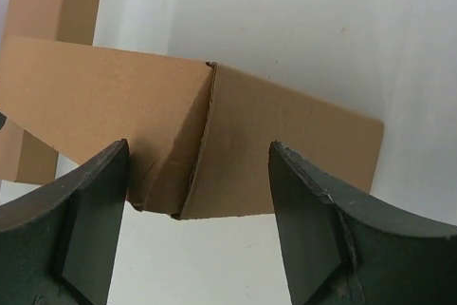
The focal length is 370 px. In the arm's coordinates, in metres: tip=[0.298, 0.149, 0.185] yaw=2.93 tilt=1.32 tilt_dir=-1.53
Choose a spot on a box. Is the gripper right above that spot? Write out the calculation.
Box: pixel (199, 122)
Where the gripper would land: (199, 148)
Gap right in the picture ≈ 0.009 m
Gap up in the picture ≈ 0.007 m
Picture right, in the arm's axes = (cos(yaw), sin(yaw)) = (cos(2.93), sin(2.93)) = (-0.978, 0.210)
Picture up, in the arm's axes = (-sin(yaw), cos(yaw)) = (-0.210, -0.978)
Move = gap right * picture right + gap up * picture up = 0.009 * (-0.978, 0.210) + 0.007 * (-0.210, -0.978) = (-0.010, -0.005) m
Goal = tip + move = (0.298, 0.149) + (-0.010, -0.005) = (0.288, 0.144) m
Length of the move = sqrt((-0.010)^2 + (-0.005)^2) = 0.011 m
Lined up (within 0.02 m)? 0.011 < 0.02, so yes
